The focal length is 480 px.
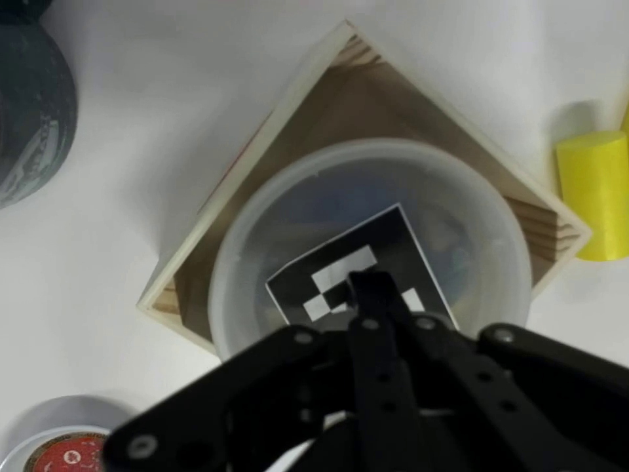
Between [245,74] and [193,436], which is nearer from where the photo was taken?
[193,436]

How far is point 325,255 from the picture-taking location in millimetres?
170

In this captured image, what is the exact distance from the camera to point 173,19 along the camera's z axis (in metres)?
0.213

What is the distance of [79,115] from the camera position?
0.715ft

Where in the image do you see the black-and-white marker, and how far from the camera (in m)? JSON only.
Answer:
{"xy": [343, 269], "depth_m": 0.171}

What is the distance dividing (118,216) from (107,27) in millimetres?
87

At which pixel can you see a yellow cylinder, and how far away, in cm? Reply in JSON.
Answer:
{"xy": [596, 196], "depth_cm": 24.6}

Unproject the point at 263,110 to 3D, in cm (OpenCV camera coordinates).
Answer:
(-2.5, -6.0, 23.0)

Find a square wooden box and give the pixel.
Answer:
(255, 151)

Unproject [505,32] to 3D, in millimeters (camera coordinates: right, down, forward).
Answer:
(91, -98, 238)

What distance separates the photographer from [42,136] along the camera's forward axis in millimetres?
167

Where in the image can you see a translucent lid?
(472, 190)

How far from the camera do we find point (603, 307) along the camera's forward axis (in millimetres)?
294

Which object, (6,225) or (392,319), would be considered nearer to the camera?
(392,319)

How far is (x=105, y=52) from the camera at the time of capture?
21.2cm

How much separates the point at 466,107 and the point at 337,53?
0.103 metres

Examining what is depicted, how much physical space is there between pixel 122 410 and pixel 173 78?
18.2cm

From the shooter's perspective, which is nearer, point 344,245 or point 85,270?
point 344,245

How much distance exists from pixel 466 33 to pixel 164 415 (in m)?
0.220

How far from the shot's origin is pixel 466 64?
24.0 centimetres

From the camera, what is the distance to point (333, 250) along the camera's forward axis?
0.170 meters
